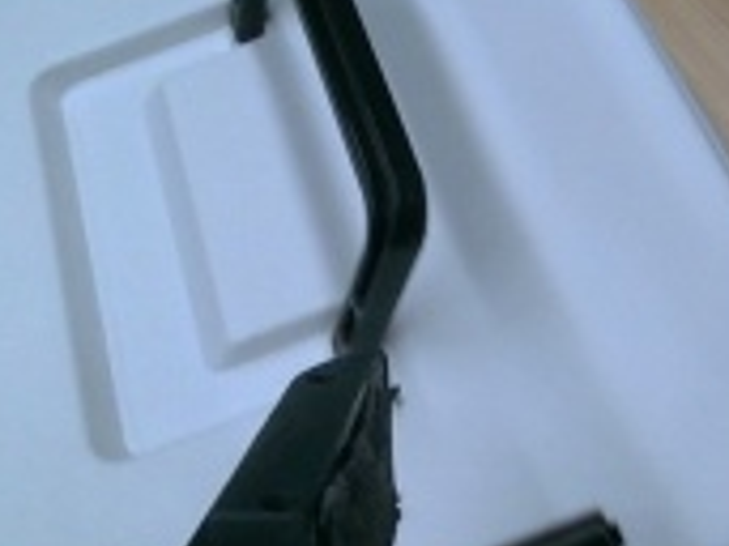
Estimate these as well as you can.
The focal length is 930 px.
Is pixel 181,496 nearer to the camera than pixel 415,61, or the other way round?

pixel 181,496

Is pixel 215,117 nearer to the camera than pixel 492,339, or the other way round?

pixel 492,339

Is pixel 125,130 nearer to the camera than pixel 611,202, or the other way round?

pixel 611,202

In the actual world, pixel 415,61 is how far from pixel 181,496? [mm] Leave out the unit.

120

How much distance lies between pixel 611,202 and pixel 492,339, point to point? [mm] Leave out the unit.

42

